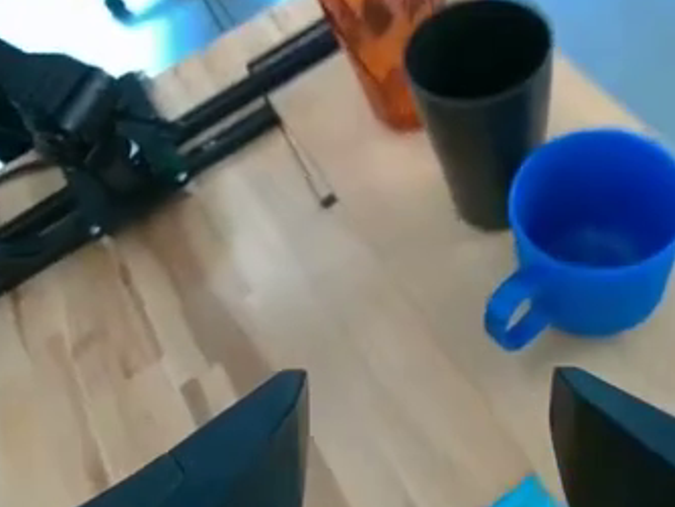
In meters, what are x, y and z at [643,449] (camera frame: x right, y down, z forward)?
(0.035, 0.022, 0.072)

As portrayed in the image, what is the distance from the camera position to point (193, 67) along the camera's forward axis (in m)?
0.82

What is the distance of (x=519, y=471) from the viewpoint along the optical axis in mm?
484

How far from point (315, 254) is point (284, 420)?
0.55 metres

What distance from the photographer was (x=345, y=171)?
68.0 centimetres

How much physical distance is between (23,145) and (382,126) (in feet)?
1.86

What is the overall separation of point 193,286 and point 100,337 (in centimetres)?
10.5

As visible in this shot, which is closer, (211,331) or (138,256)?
(211,331)

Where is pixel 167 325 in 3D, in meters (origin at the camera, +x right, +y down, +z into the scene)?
(-0.164, 0.070, 0.644)

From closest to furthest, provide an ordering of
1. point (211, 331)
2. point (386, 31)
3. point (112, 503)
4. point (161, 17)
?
point (112, 503) < point (386, 31) < point (211, 331) < point (161, 17)

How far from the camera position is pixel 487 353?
53.9 centimetres

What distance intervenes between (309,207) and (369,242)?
0.265ft

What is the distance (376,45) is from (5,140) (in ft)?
2.18

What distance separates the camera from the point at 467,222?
57.6 centimetres

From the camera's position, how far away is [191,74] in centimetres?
81.2

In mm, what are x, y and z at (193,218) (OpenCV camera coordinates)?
(-151, -37, 704)

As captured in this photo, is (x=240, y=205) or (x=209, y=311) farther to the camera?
(x=240, y=205)

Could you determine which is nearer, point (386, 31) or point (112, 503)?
point (112, 503)

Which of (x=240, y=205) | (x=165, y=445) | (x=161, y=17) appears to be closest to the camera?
(x=165, y=445)

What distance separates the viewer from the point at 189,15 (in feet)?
7.80

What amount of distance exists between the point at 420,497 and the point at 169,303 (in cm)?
31.4

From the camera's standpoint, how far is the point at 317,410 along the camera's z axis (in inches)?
21.88

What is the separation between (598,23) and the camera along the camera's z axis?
1934 mm
